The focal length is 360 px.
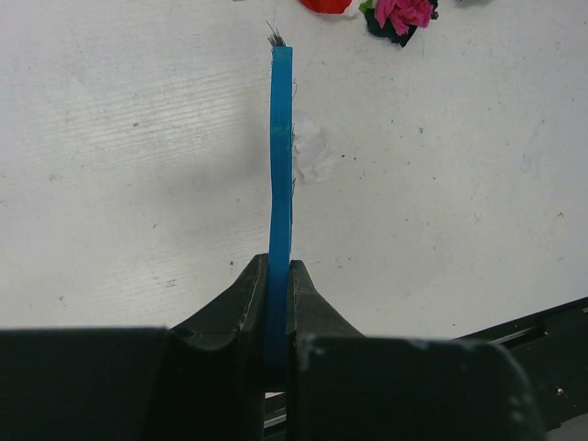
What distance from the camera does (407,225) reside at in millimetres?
341

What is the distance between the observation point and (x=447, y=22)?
1.010ft

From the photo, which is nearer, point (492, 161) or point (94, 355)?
point (94, 355)

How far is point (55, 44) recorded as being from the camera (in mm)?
252

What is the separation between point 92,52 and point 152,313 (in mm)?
208

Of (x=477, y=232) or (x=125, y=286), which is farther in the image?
(x=477, y=232)

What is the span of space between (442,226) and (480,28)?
0.590 ft

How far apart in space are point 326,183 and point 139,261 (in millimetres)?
170

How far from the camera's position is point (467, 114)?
0.330 m

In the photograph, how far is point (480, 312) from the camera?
38.1 centimetres

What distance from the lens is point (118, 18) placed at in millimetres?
257

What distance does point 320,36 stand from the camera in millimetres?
289

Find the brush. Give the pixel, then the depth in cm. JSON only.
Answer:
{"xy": [280, 165], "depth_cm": 13.0}

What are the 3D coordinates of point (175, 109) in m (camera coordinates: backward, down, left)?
(-0.278, -0.089, 0.090)

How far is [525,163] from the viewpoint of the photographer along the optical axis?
13.94 inches

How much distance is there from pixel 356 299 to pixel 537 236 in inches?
8.13

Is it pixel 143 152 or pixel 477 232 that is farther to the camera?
pixel 477 232

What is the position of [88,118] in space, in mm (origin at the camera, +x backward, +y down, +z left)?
(-266, -79, 151)
